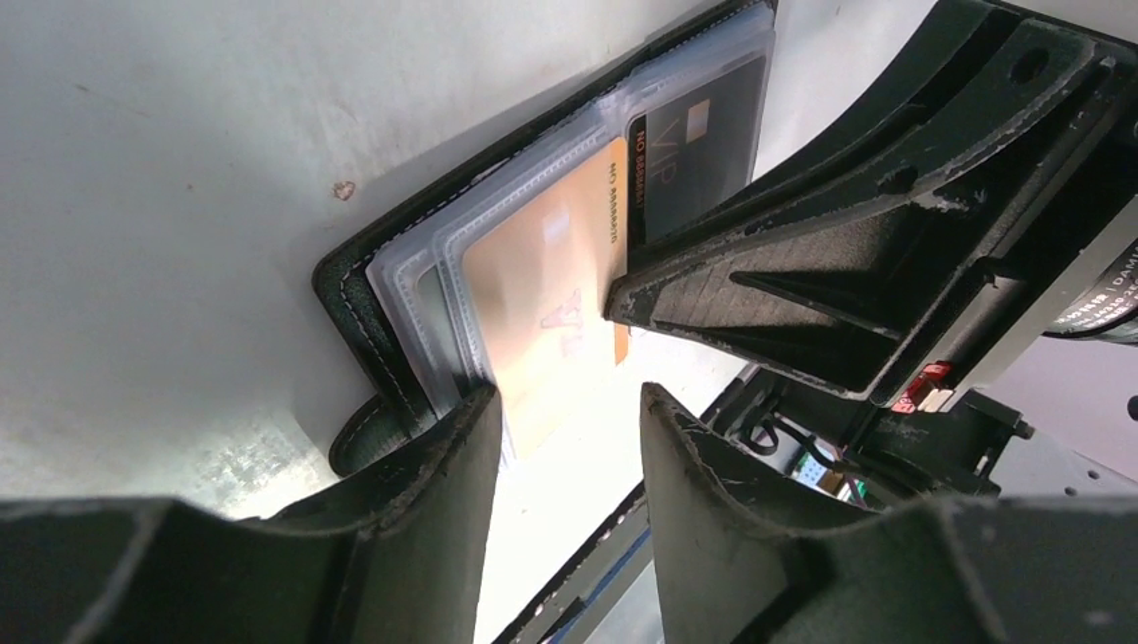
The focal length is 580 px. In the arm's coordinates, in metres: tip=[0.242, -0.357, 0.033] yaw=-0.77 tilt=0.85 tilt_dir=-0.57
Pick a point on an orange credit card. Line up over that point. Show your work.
Orange credit card: pixel (542, 267)
Going straight down, the gripper lands at: (524, 365)
Error right in the image ≈ 0.008 m
Error up in the image ≈ 0.027 m
Image right, in the arm's axes = (cos(yaw), sin(yaw)) = (cos(-0.77), sin(-0.77)) = (0.718, -0.696)
Image up, in the arm's axes = (-sin(yaw), cos(yaw)) = (0.696, 0.718)
Move = error right × image right + error up × image up = 0.008 × (0.718, -0.696) + 0.027 × (0.696, 0.718) = (0.025, 0.014) m
New position = tip + move = (0.242, -0.357) + (0.025, 0.014) = (0.267, -0.343) m
Length of the move = √(0.025² + 0.014²) = 0.029 m
Lined up before moving (within 0.02 m)? 0.029 ≥ 0.02, so no
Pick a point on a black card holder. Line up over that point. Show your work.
Black card holder: pixel (396, 416)
Going straight down, the gripper lands at: (524, 365)
Error right in the image ≈ -0.035 m
Error up in the image ≈ 0.005 m, ignoring height (the point only appears below the landing spot because of the viewpoint)
Image right, in the arm's axes = (cos(yaw), sin(yaw)) = (cos(-0.77), sin(-0.77)) = (0.718, -0.696)
Image up, in the arm's axes = (-sin(yaw), cos(yaw)) = (0.696, 0.718)
Move = error right × image right + error up × image up = -0.035 × (0.718, -0.696) + 0.005 × (0.696, 0.718) = (-0.022, 0.028) m
New position = tip + move = (0.242, -0.357) + (-0.022, 0.028) = (0.220, -0.329) m
Length of the move = √((-0.022)² + 0.028²) = 0.036 m
Lined up before moving (within 0.02 m)? 0.036 ≥ 0.02, so no
